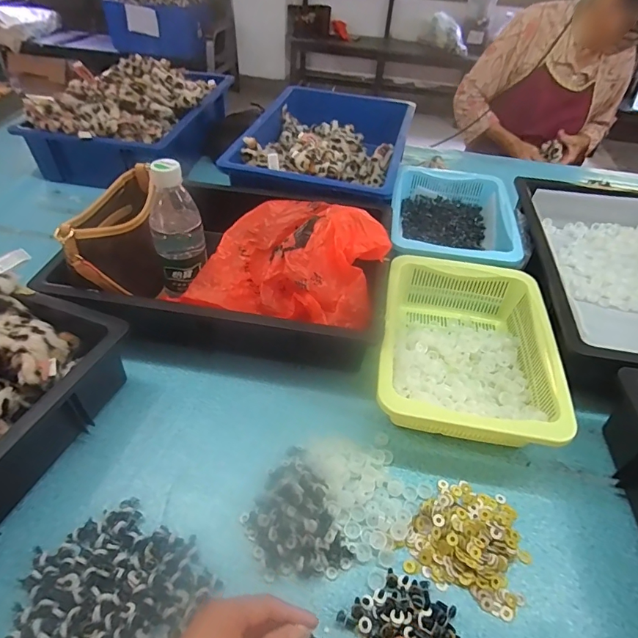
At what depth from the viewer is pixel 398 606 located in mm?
375

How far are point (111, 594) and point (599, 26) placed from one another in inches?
61.76

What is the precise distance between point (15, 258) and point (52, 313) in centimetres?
7.9

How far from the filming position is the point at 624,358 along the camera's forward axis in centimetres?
49.3

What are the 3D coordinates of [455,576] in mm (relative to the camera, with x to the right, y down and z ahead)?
(127, 240, 400)

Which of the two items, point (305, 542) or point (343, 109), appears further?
point (343, 109)

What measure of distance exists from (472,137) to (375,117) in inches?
16.73

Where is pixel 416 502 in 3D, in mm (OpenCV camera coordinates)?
(102, 193, 449)

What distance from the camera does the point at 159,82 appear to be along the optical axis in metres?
0.939

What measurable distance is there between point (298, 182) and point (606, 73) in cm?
112.5

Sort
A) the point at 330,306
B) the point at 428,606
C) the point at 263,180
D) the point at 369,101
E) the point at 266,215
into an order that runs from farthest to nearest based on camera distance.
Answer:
the point at 369,101 > the point at 263,180 > the point at 266,215 > the point at 330,306 > the point at 428,606

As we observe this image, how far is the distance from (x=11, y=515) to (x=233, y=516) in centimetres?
21.2

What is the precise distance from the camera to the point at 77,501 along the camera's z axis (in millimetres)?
428

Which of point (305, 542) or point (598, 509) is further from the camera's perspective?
point (598, 509)

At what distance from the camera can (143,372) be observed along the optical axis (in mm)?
543

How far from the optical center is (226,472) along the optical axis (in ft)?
1.510

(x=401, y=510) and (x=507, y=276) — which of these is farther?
(x=507, y=276)

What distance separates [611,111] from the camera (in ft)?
4.451

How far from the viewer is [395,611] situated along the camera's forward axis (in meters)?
0.372

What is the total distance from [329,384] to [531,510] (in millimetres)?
267

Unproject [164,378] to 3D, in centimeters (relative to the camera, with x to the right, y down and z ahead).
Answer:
(-19.6, 7.5, 54.4)

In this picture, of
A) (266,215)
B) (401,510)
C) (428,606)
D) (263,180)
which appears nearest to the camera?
(428,606)

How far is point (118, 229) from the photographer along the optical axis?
546 mm
